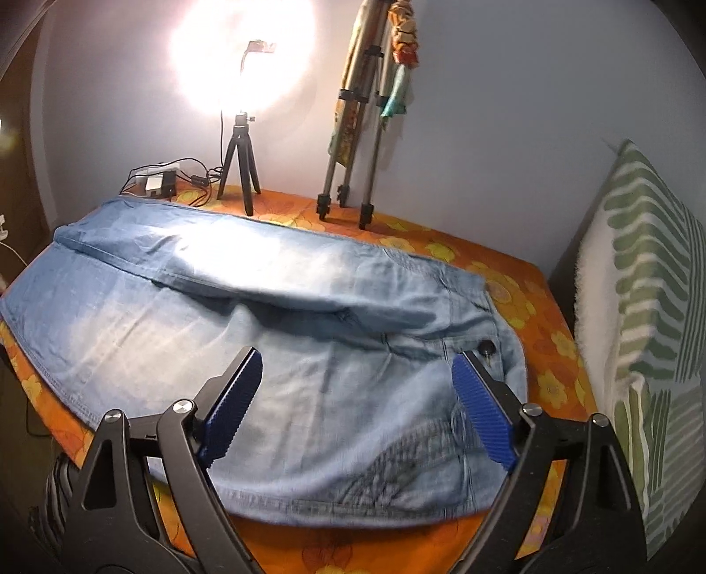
| spatial distance the small tripod located at (x=245, y=176) to the jeans located at (x=309, y=353) | 382mm. |
| depth of the small tripod located at (x=245, y=176) | 479mm. |
| lens-to-jeans located at (x=309, y=353) distance | 286mm. |
| greater camera distance (the folded tripod located at (x=353, y=146), pixel (x=479, y=420)) | The folded tripod located at (x=353, y=146). |
| pixel (x=157, y=331) camera range | 248mm. |
| pixel (x=433, y=126) or pixel (x=242, y=394) farther away | Pixel (x=433, y=126). |
